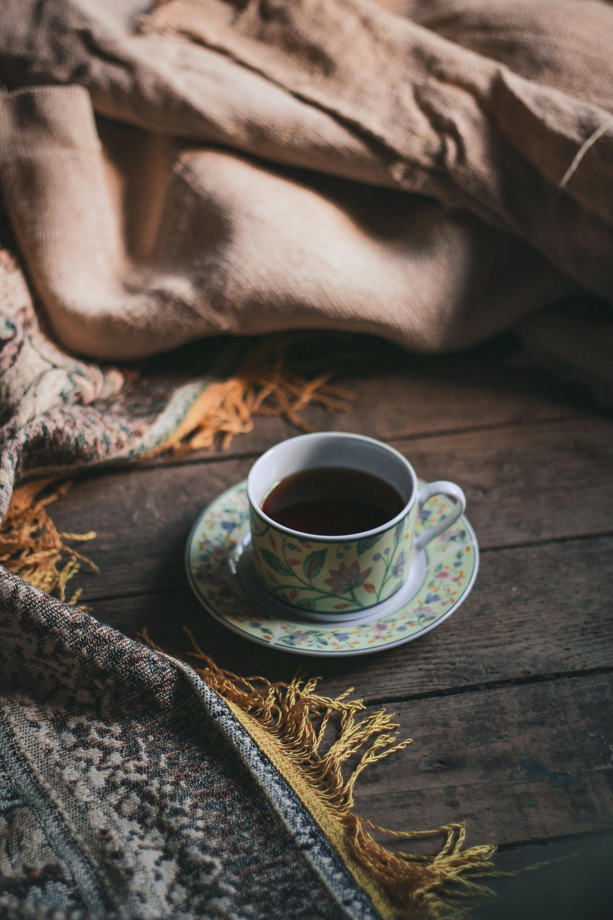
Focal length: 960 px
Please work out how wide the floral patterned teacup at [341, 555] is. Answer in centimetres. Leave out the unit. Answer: 8.9
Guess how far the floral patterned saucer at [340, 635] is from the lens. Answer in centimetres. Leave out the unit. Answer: 45.6
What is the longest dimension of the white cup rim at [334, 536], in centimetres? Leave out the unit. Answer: 8.0
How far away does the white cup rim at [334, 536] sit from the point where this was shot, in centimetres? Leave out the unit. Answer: 44.0
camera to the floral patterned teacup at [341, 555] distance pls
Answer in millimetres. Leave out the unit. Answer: 446
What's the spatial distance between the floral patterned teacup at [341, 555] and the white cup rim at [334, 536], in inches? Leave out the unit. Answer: 0.5
